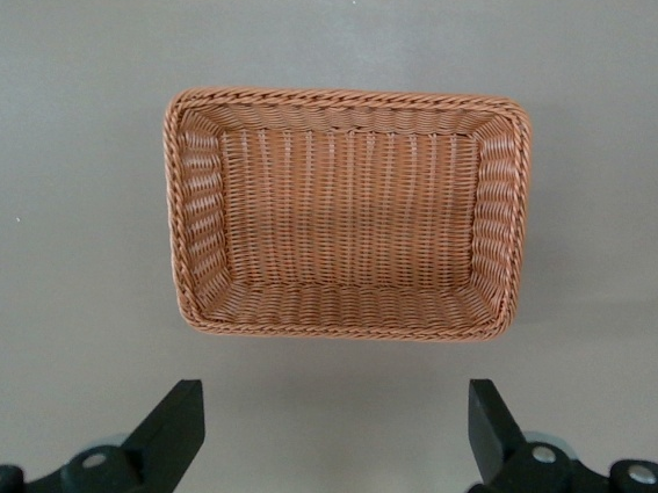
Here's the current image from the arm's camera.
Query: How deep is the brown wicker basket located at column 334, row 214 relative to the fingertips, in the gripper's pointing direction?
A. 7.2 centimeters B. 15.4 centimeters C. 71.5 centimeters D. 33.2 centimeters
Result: D.
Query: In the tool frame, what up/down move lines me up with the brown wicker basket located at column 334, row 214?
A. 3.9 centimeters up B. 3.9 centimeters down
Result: A.
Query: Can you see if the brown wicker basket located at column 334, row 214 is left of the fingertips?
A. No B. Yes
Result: B.
